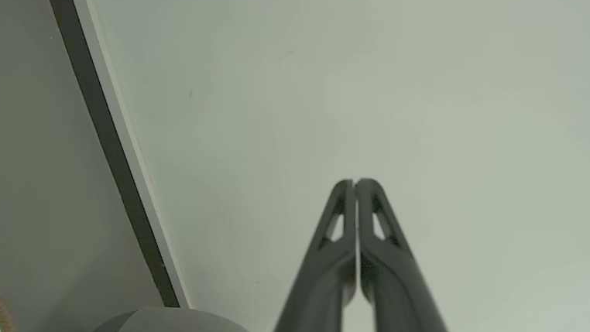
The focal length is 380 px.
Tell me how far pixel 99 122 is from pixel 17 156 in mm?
168

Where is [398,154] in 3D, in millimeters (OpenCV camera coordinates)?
(195, -22, 691)

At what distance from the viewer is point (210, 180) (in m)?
0.79

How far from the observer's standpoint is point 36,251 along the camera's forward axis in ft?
2.12

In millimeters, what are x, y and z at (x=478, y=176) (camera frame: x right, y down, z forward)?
(352, 20, 686)

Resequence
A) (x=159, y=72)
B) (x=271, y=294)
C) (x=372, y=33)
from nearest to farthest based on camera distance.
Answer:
(x=372, y=33)
(x=159, y=72)
(x=271, y=294)

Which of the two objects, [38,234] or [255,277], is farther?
[255,277]

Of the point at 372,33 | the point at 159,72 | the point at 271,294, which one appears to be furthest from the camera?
the point at 271,294

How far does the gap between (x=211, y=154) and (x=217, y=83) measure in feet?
0.48

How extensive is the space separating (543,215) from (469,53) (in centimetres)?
38.5

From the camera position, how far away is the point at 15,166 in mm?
603

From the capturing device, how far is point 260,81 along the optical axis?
0.66m

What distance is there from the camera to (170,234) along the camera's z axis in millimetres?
890

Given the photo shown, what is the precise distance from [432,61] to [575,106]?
266 millimetres

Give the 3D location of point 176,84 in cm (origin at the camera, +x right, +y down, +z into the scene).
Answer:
(-20.4, -14.3, 68.9)

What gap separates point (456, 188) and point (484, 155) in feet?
0.29

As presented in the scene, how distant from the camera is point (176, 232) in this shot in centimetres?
88.5

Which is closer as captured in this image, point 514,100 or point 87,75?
point 514,100

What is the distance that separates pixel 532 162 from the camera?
2.137ft

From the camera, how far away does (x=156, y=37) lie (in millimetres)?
649

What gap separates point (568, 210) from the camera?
68.8cm

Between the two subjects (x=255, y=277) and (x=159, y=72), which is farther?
(x=255, y=277)

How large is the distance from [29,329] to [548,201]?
0.93 metres
